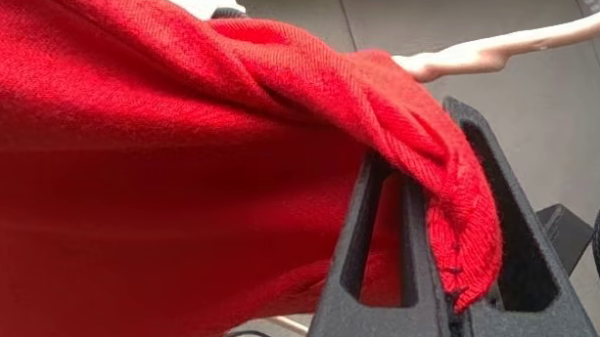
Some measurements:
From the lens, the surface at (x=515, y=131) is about one hundred twenty-two centimetres away.
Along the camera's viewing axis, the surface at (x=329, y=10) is one hundred thirteen centimetres out.
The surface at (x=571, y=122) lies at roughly one hundred twenty-eight centimetres from the camera.
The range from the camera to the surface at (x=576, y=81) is one hundred thirty-two centimetres.
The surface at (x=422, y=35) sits one hundred nineteen centimetres from the camera.
